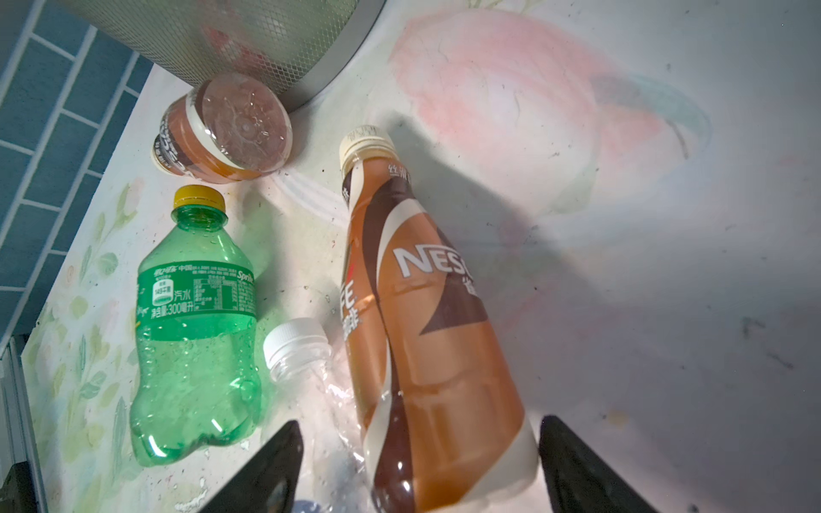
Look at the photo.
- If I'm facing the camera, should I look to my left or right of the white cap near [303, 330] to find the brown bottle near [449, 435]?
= left
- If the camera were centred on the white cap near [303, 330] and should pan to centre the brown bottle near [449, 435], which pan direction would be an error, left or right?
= left
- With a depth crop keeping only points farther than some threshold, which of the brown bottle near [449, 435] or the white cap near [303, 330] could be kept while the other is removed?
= the white cap
